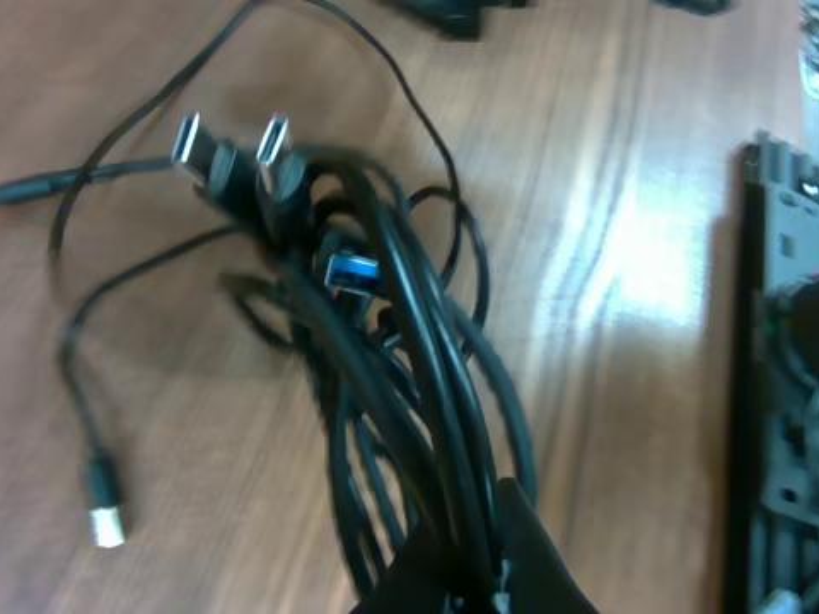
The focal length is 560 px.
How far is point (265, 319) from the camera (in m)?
0.23
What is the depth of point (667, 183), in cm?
34.7
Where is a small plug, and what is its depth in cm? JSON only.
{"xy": [103, 485], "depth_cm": 19.3}
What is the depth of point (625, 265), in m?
0.31
